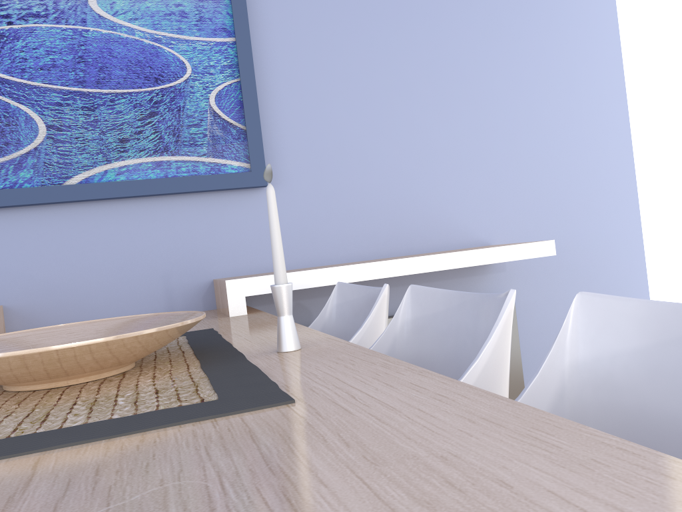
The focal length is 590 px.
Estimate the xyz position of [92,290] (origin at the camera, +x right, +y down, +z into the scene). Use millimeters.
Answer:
(-951, 131, 2264)

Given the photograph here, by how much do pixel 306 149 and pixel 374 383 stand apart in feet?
6.22

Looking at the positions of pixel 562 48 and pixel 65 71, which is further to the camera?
pixel 562 48

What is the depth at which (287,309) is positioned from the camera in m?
1.08

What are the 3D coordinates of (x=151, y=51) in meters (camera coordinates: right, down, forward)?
(-0.73, -0.79, 2.29)

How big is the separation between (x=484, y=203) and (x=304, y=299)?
97cm

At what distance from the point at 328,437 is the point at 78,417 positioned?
14.6 inches

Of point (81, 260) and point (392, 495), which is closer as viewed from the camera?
point (392, 495)

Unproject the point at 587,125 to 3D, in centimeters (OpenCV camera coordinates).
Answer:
(123, -66, 296)

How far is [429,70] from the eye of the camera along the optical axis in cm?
271

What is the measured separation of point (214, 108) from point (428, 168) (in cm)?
99

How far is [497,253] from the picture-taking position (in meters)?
2.26

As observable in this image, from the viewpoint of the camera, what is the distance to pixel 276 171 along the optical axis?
2.49 metres

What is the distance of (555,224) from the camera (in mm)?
2889

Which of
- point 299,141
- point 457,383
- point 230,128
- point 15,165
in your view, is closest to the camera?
point 457,383

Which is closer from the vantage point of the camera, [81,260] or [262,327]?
[262,327]

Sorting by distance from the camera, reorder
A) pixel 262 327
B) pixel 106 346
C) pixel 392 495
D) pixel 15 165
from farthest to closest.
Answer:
pixel 15 165 > pixel 262 327 > pixel 106 346 > pixel 392 495

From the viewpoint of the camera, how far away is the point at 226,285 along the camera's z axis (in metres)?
1.96

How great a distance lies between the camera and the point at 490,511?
14.3 inches

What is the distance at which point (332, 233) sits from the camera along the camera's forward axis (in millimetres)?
2553

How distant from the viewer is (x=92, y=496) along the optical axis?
0.47 metres

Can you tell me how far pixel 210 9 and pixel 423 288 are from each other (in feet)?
5.28

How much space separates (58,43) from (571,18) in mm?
2358
